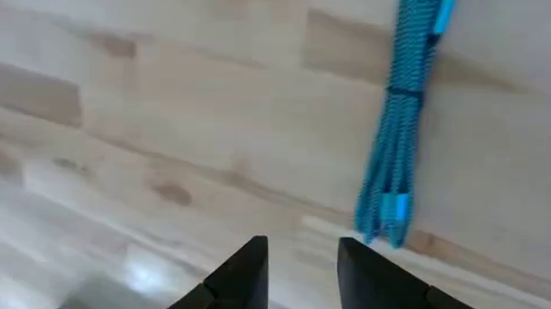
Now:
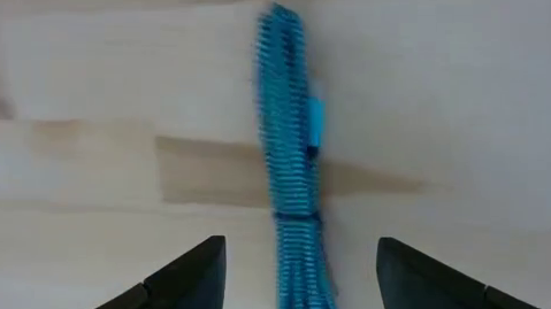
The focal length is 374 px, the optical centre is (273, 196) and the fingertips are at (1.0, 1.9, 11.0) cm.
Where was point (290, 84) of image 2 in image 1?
out of view
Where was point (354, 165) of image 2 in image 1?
[465, 59]
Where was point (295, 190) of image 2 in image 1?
[409, 67]
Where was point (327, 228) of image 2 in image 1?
[425, 112]
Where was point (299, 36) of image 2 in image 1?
out of view
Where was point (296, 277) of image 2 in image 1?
[389, 142]
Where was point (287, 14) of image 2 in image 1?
out of view
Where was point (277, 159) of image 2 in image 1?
[404, 39]
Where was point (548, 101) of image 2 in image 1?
out of view
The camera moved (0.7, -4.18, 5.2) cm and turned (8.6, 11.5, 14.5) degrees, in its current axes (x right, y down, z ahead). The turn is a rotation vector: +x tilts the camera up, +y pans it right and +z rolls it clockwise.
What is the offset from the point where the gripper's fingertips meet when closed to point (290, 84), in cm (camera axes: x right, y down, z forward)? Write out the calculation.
Same point in image 1: out of view, so can't triangulate
Estimated depth ≈ 13.3 cm
Right of the camera = (x − centre x) × depth ÷ focal length = (290 − 273) × 13.3 ÷ 374 = 0.6 cm
Down from the camera = (y − centre y) × depth ÷ focal length = (84 − 196) × 13.3 ÷ 374 = -4.0 cm
Offset = (right, down, depth) − fingertips = (0.6, -4.0, 13.3) − (1.0, 1.9, 11.0) = (-0.4, -5.9, 2.3) cm
Between the fingers? no
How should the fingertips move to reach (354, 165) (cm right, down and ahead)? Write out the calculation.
Same point in image 1: (465, 59)
Lens distortion: small
Corrected for the turn = (465, 59) rotated by (-8.6, -11.5, -14.5) degrees = (344, 97)
Shift in y = 97 − 165 = -68 px
Pixels from centre = 97 − 196 = -99 px
Depth = (focal length × move down − pixels from centre × move ahead) ÷ shift = (374 × (-4.18) − (-99) × 5.2) ÷ (-68) = (-1563.32 − (-514.8)) ÷ (-68) = -1048.52 ÷ (-68) = 15.4 cm
Right of the camera = (x − centre x) × depth ÷ focal length = (354 − 273) × 15.4 ÷ 374 = 3.3 cm
Down from the camera = (y − centre y) × depth ÷ focal length = (165 − 196) × 15.4 ÷ 374 = -1.3 cm
Offset = (right, down, depth) − fingertips = (3.3, -1.3, 15.4) − (1.0, 1.9, 11.0) = (2.3, -3.2, 4.4) cm
Between the fingers? no
